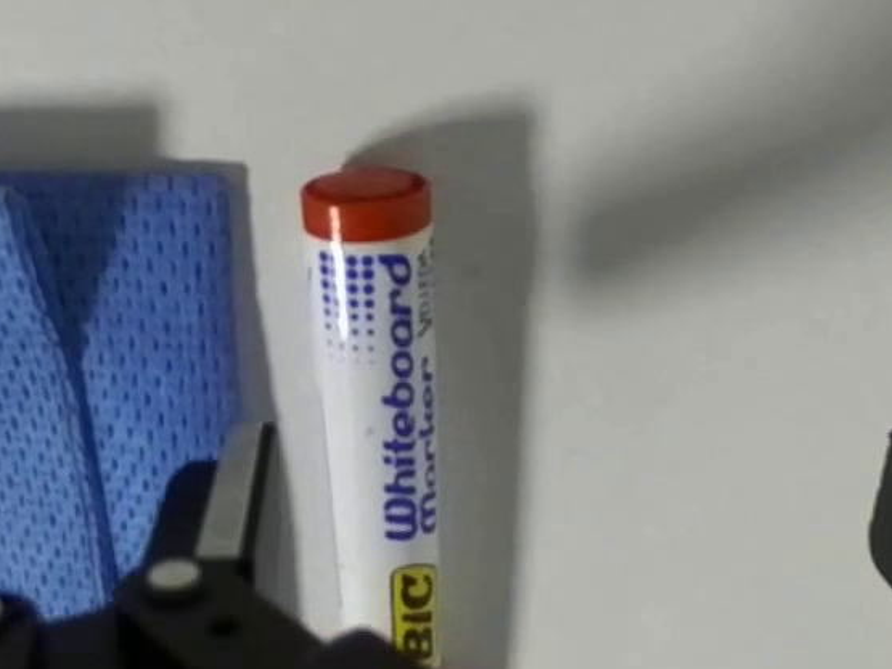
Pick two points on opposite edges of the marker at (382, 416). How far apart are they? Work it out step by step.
True size ≈ 1.8 cm
Edge pixels: (323, 418), (436, 415)
Apparent size = √((436 − 323)² + (418 − 415)²) = 113 px
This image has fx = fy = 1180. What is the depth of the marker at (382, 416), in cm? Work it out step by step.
Distance from the camera = focal length × true size ÷ apparent size = 1180 × 1.8 ÷ 113 = 18.8 cm
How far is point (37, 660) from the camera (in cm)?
10.6
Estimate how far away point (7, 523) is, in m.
0.220
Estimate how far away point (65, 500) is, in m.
0.215
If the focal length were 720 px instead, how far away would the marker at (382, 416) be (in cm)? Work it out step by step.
Distance from the camera = focal length × true size ÷ apparent size = 720 × 1.8 ÷ 113 = 11.5 cm
